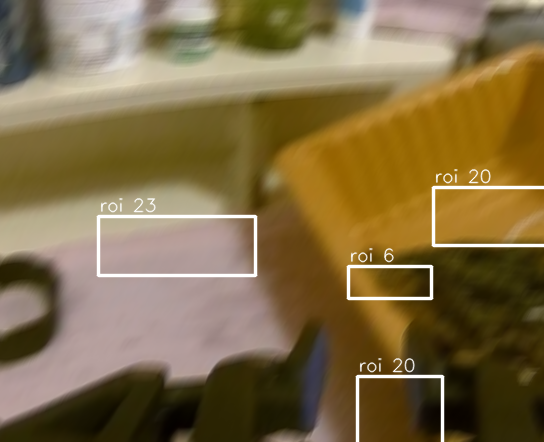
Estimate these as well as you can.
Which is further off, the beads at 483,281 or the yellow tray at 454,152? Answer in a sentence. Comparing the beads at 483,281 with the yellow tray at 454,152, the object at greater depth is the yellow tray.
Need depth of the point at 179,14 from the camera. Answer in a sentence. The estimated depth of the point at 179,14 from the camera is 0.312 m.
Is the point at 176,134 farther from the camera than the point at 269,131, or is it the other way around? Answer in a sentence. Between the point at 176,134 and the point at 269,131, the greater distance from the camera belongs to the point at 176,134.
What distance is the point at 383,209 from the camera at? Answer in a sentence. The point at 383,209 has a depth from the camera of 0.346 m.
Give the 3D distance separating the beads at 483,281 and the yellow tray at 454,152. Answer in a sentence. From the beads at 483,281 to the yellow tray at 454,152 it is 0.131 m.
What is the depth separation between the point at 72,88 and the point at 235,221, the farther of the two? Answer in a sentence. From the camera, the point at 235,221 is more distant than the point at 72,88 by 0.058 m.
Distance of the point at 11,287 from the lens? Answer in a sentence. Relative to the camera, the point at 11,287 sits at a depth of 0.288 m.
